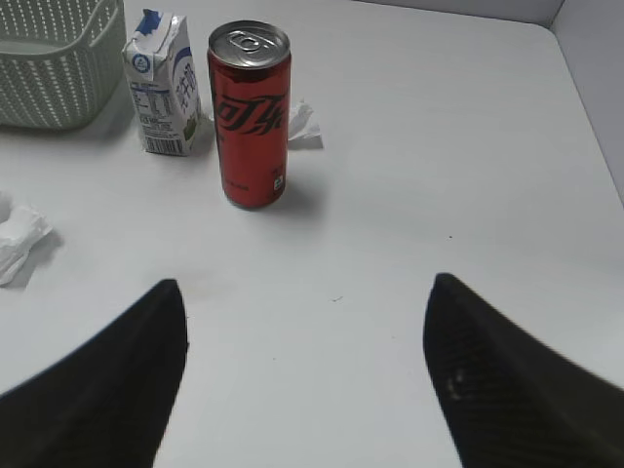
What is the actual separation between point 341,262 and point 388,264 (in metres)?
0.038

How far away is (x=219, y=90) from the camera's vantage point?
0.317m

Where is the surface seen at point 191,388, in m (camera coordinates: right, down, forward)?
(-0.080, 0.112, 0.312)

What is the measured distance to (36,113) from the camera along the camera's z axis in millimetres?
408

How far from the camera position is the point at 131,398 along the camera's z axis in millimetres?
86

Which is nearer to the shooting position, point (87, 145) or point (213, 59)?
point (213, 59)

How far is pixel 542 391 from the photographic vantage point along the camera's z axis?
73 mm

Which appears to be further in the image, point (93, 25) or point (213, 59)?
point (93, 25)

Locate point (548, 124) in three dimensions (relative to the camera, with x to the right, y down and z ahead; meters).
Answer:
(0.249, -0.098, 0.512)

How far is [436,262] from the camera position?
0.390m

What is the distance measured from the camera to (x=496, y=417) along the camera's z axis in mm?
85

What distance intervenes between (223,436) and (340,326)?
0.107m

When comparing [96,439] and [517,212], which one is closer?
[96,439]

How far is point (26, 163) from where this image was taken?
1.379 feet

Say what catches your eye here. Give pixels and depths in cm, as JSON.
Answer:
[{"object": "cola", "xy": [252, 114], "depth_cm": 32.8}, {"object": "basket", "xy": [54, 60], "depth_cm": 36.8}]

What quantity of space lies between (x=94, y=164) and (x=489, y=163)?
0.368 metres

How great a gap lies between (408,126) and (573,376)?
17.11 inches

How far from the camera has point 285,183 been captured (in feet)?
1.373
